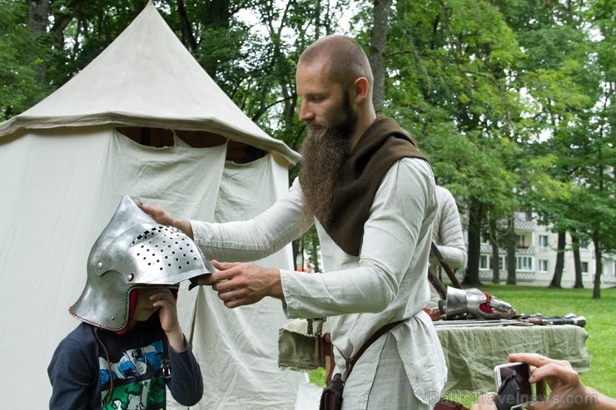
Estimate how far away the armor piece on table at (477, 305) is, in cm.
381.2
